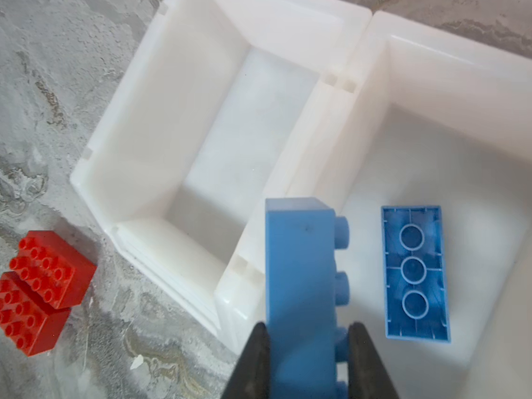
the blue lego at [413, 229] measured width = 30 mm
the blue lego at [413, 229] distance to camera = 173 mm
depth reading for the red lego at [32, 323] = 238 mm
